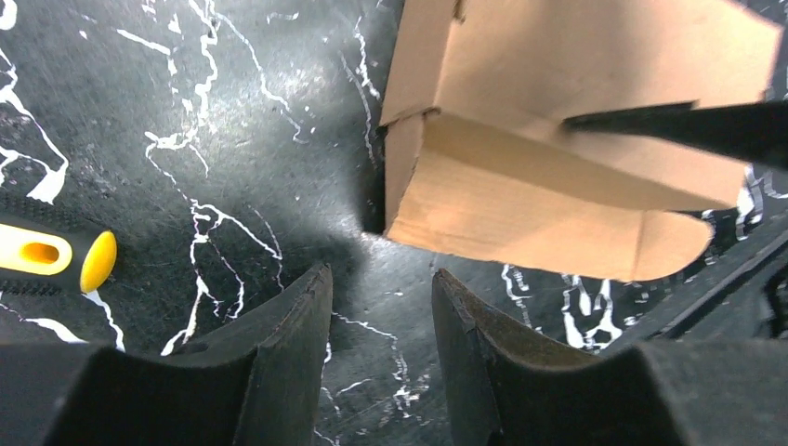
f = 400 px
<question>Check the distance from my fingertips to the brown cardboard paper box at x=518, y=192. Answer in m.</question>
<answer>That's about 0.101 m.</answer>
